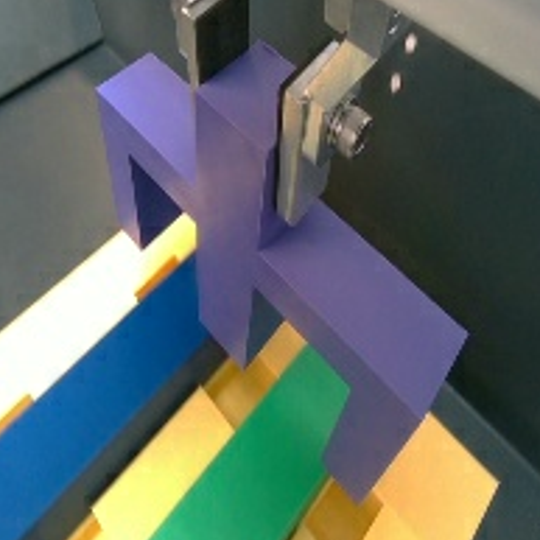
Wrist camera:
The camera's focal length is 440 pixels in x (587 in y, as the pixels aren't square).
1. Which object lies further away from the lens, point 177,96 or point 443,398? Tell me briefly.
Point 443,398 is more distant.
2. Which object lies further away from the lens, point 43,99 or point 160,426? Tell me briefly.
Point 43,99 is more distant.
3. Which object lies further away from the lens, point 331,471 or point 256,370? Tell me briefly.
Point 256,370 is more distant.
